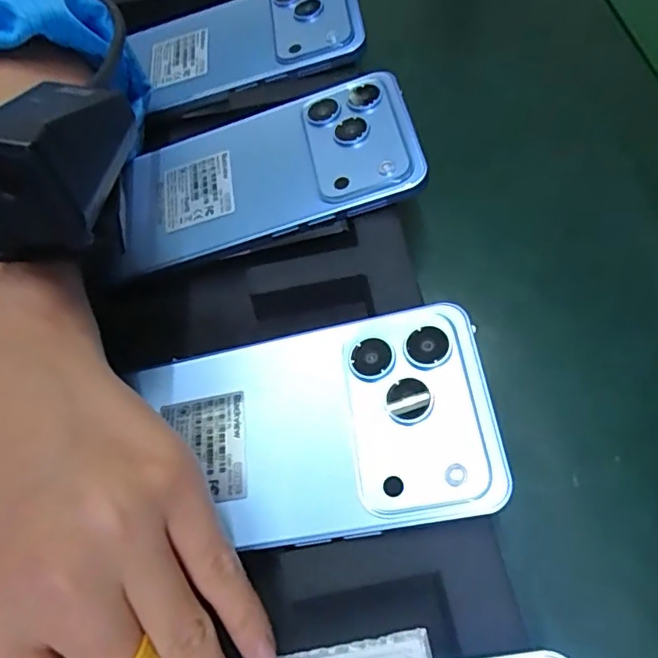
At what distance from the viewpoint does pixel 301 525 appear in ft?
0.591

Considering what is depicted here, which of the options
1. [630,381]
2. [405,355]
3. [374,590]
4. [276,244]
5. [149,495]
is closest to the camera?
[149,495]

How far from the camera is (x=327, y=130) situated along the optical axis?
258 mm

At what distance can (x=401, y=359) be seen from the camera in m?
0.196

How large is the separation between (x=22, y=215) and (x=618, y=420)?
225 mm

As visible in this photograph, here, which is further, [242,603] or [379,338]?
[379,338]

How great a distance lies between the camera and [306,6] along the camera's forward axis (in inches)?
11.88

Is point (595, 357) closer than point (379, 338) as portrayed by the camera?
No

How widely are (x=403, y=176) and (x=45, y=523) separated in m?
0.184

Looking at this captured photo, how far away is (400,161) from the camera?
0.781 feet

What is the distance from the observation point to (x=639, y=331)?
0.238m

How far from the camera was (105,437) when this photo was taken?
147 mm

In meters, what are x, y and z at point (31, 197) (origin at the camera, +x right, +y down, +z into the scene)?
(-0.078, -0.035, 0.143)

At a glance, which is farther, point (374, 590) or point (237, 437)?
point (237, 437)

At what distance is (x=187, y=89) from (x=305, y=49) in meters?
0.070

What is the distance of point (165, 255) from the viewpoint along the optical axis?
252 millimetres

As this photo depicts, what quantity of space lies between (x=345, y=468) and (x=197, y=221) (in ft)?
0.453

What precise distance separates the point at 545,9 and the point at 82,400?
0.482 m

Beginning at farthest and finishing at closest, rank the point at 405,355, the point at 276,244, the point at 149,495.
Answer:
the point at 276,244 > the point at 405,355 > the point at 149,495

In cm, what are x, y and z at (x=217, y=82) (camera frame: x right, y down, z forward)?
(-6.1, -13.6, 30.1)

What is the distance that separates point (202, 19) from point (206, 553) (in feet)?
0.990

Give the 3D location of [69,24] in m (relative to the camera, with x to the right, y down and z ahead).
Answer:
(-0.107, -0.125, 0.224)

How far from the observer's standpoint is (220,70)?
0.988ft
